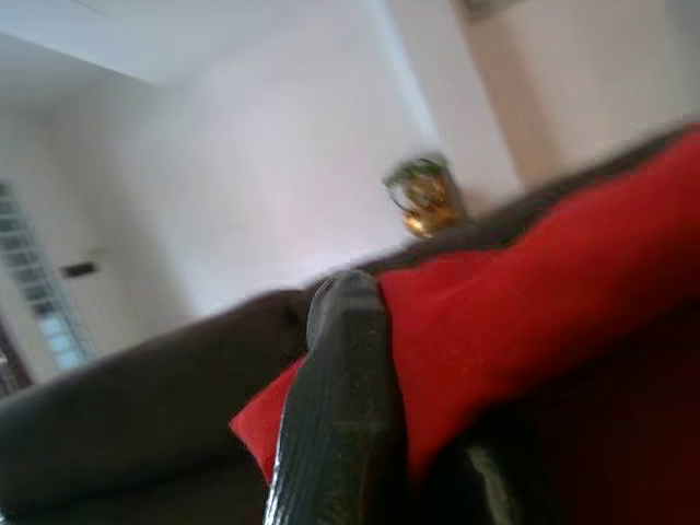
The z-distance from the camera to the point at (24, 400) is 34.3 inches.
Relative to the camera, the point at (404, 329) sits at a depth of 2.5 inches.
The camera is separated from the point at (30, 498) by 33.1 inches.
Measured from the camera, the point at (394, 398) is 2.1 inches away.
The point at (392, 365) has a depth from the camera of 2.3 inches.
